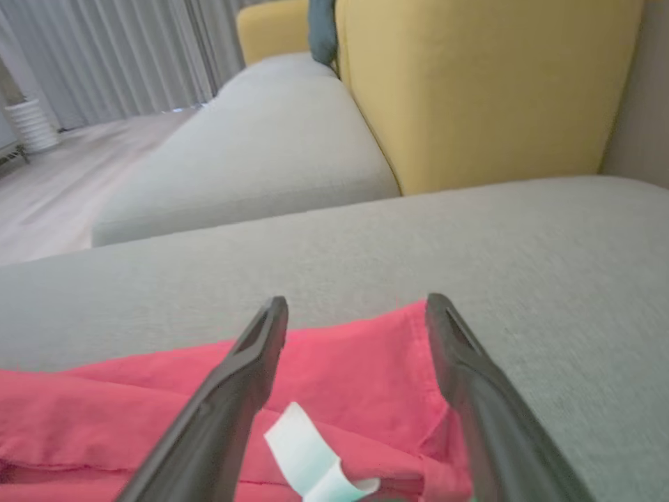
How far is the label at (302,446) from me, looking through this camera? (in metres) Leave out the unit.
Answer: 0.147
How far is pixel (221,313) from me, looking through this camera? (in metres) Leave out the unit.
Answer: 0.270
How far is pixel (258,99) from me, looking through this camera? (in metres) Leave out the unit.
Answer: 1.122
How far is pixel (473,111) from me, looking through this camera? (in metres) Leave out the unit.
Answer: 0.469
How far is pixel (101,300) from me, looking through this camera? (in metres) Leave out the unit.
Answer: 0.315
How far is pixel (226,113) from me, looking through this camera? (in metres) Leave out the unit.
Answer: 1.017
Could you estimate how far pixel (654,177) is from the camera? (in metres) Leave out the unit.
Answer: 0.451
